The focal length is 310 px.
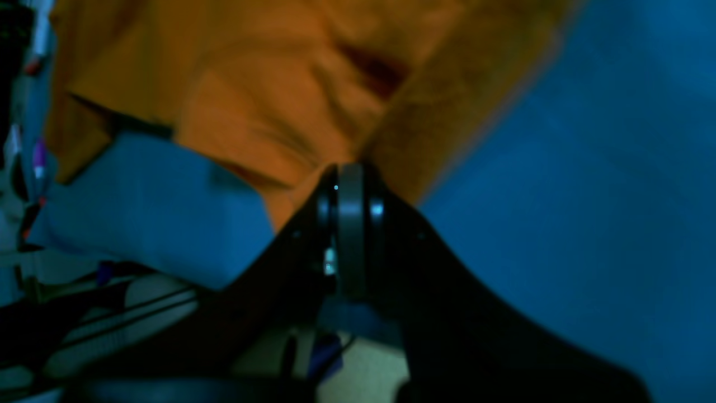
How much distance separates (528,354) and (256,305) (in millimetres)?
48

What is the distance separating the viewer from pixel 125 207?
0.921ft

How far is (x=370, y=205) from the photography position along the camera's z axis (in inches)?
3.77

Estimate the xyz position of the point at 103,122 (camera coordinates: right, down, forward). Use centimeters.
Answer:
(-24.0, -7.5, 28.6)

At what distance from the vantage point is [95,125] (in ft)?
0.965

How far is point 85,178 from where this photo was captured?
328 mm

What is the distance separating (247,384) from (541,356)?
4.4 centimetres

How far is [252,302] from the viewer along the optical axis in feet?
0.197

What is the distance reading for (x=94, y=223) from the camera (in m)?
0.317

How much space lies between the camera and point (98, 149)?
30.0 cm

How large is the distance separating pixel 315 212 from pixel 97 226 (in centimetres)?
34.2

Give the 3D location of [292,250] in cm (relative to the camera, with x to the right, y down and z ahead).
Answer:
(-1.6, 1.2, 7.6)

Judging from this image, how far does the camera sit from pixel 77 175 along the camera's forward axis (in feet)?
1.111

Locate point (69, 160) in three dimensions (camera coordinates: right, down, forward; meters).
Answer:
(-0.323, -0.047, 0.339)

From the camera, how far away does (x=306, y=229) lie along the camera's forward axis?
8.4 centimetres
